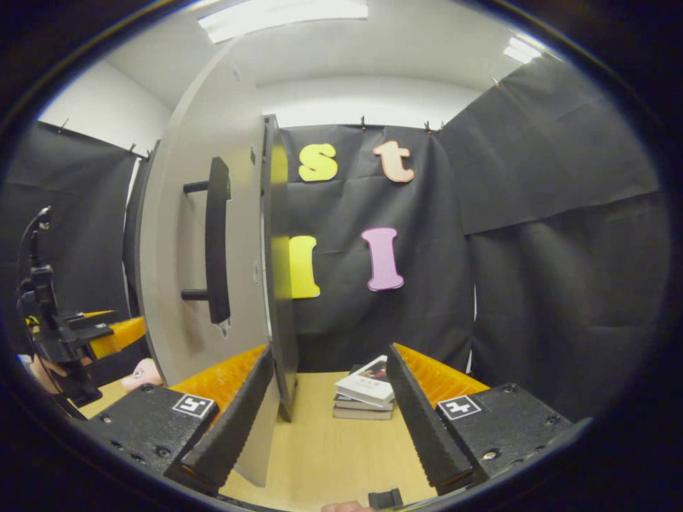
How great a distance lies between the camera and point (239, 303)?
33.1cm

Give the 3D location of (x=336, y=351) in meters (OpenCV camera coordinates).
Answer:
(-0.021, 0.534, 1.034)

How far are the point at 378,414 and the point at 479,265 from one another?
0.902 m

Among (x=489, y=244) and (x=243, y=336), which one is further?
(x=489, y=244)

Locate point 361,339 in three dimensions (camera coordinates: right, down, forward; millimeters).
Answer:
(100, 465, 1050)

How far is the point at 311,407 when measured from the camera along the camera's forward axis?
63.9cm

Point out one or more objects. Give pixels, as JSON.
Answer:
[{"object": "cabinet door", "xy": [274, 284]}]

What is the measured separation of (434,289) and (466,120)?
1065mm

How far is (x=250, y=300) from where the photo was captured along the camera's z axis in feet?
1.290

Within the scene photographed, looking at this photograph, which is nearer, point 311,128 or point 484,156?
point 484,156

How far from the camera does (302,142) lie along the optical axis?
1.184 metres

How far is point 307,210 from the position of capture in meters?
1.121

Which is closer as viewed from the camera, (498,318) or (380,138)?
(498,318)

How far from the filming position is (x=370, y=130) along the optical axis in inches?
48.65

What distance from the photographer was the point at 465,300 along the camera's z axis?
1.075 metres

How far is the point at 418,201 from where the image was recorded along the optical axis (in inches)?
44.70

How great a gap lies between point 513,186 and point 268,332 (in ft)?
3.525

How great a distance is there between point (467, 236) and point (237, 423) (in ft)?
4.134
